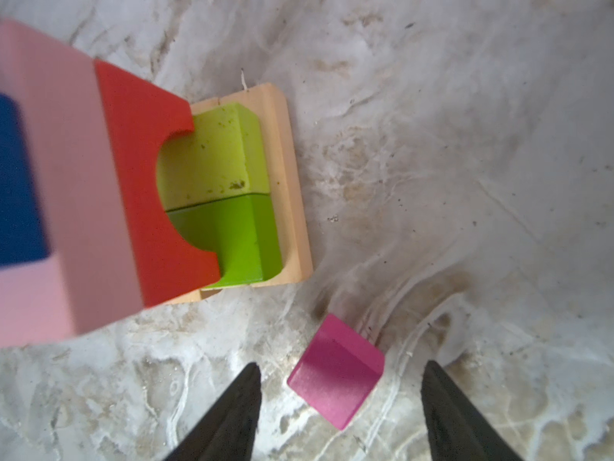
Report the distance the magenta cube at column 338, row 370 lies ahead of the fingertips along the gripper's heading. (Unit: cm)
0.8 cm

